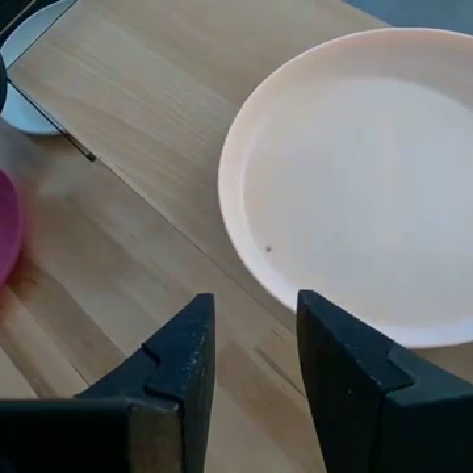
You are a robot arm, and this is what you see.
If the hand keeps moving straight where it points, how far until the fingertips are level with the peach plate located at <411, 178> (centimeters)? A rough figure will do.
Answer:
15
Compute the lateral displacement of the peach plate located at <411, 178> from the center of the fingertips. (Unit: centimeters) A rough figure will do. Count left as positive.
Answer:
-10
